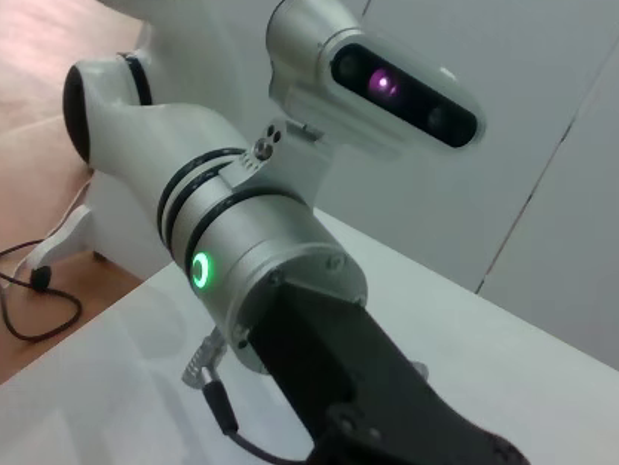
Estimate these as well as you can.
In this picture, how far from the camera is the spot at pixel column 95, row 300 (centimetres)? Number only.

184.9

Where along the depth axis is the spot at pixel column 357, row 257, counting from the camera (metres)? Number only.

0.662

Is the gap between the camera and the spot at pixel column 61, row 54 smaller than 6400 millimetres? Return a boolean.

True

